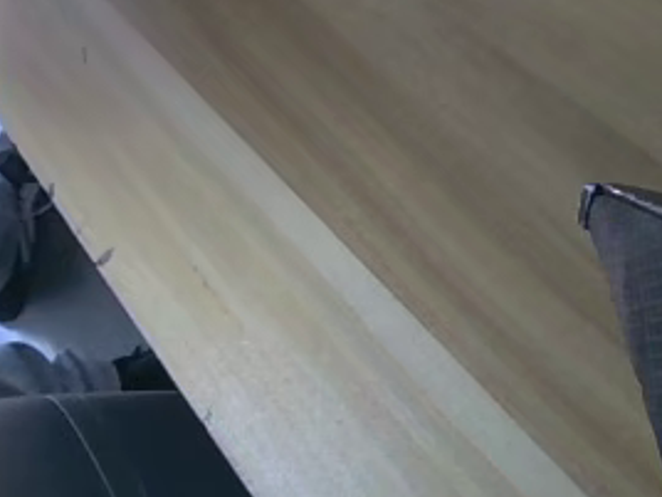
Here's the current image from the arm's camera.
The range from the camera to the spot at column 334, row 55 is 10 inches.
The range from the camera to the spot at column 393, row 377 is 8 inches.
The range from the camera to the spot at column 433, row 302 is 8 inches.
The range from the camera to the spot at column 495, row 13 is 9 inches.
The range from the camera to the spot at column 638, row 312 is 4 inches.
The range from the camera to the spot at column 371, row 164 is 9 inches.
